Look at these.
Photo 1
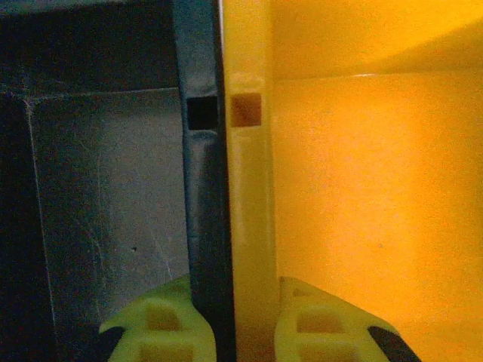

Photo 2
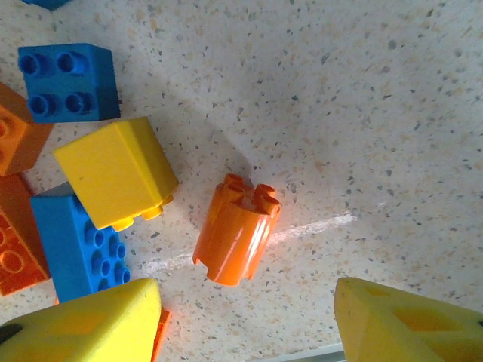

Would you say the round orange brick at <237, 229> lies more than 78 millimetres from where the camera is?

Yes.

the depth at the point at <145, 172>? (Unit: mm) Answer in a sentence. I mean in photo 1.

The estimated depth of the point at <145, 172> from the camera is 152 millimetres.

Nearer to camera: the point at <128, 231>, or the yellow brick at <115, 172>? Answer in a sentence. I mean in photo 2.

Between the point at <128, 231> and the yellow brick at <115, 172>, the one that comes first in depth is the yellow brick at <115, 172>.

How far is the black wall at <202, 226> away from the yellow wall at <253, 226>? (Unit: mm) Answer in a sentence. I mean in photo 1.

Measured point to point, the black wall at <202, 226> and the yellow wall at <253, 226> are 11 millimetres apart.

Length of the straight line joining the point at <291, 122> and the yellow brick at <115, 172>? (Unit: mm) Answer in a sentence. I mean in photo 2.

The segment joining the point at <291, 122> and the yellow brick at <115, 172> has a length of 82 millimetres.

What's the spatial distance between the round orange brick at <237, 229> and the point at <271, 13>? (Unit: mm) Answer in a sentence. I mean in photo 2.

From the round orange brick at <237, 229> to the point at <271, 13> it is 95 millimetres.

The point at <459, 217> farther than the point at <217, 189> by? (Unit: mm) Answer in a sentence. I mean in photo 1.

Along the optical axis, the point at <459, 217> lies beyond the point at <217, 189> by 65 millimetres.

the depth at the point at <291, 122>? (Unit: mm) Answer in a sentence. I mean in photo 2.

Along the camera's viewing axis, the point at <291, 122> is 140 millimetres out.

